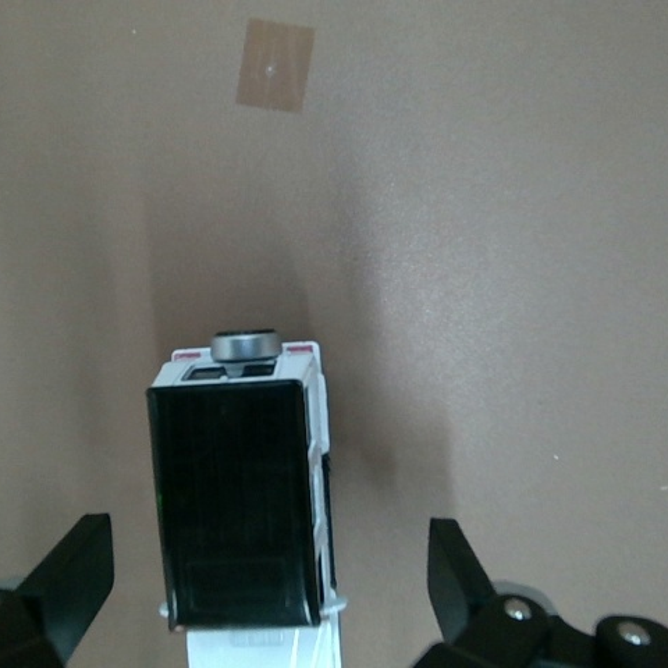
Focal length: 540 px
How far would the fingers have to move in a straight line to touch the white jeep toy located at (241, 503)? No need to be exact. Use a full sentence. From the end effector fingertips to the white jeep toy located at (241, 503) it is 3 centimeters.
